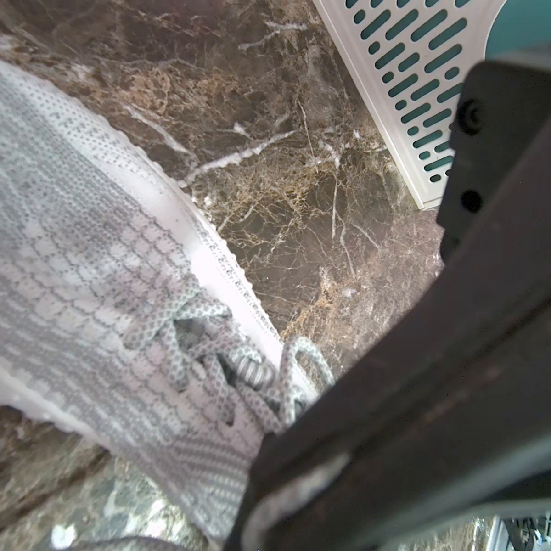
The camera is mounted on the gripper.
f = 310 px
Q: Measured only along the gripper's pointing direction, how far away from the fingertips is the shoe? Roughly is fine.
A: Around 2 centimeters to go.
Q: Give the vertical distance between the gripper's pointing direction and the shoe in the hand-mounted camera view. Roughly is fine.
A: Should be 5 centimeters up.
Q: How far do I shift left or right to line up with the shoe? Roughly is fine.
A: I'd say 7 centimeters to the left.
